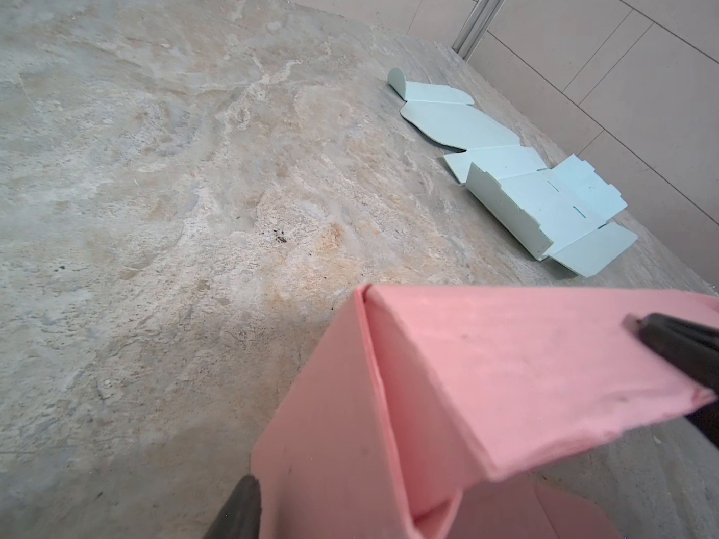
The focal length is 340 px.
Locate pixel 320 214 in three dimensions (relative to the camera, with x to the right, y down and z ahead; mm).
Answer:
(-30, -36, 247)

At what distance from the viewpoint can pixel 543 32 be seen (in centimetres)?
70.1

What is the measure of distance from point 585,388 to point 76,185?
8.95 inches

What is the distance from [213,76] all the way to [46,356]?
256 millimetres

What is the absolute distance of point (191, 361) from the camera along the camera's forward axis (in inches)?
5.63

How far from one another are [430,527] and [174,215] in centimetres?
19.0

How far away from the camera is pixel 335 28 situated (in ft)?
1.674

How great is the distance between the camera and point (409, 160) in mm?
362

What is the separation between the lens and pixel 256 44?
1.214ft

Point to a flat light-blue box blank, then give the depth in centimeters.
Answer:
(530, 181), 47.9 centimeters

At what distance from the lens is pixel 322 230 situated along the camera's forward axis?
0.781 ft

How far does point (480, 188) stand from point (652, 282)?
0.874 feet

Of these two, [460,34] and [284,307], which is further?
[460,34]

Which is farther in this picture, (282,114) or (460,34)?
(460,34)

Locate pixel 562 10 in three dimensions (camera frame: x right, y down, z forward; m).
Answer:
(0.341, -0.414, 0.678)

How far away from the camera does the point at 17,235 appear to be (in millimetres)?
139

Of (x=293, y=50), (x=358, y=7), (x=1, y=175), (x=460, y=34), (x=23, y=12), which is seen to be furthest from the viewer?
(x=460, y=34)

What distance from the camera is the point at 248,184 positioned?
23.2cm
